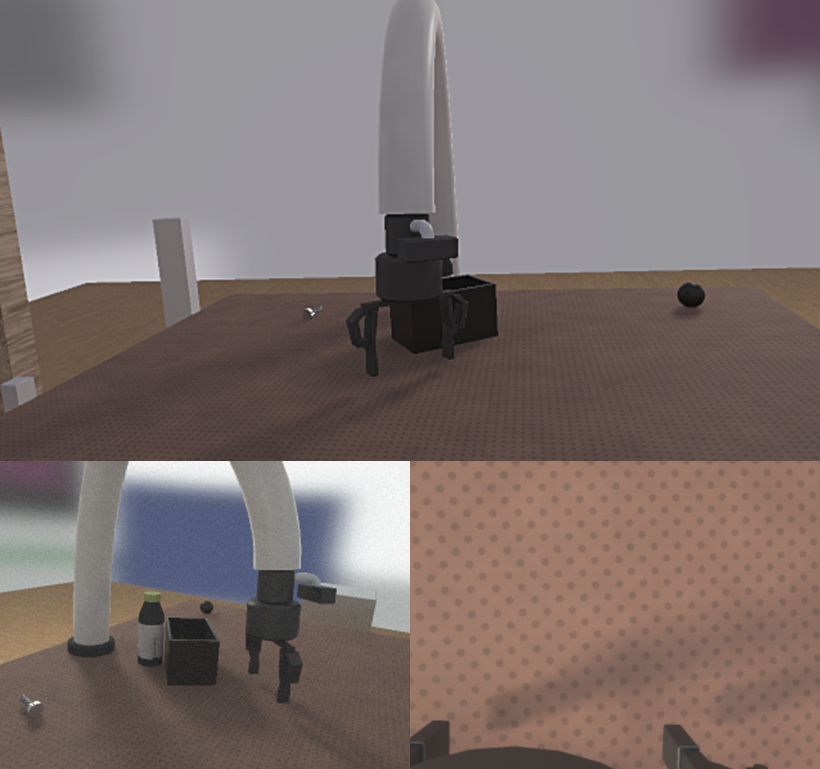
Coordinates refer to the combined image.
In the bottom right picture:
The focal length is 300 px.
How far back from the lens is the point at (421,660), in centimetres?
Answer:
It's about 14.0 centimetres away.
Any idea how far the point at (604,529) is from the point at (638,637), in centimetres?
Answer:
I get 5.9 centimetres.
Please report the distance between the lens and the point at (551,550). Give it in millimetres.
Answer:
150 millimetres from the camera.
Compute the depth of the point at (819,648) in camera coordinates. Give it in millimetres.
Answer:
It's 174 millimetres away.
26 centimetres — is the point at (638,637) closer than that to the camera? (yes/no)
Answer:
yes
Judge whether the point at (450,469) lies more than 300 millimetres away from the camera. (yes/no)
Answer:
no
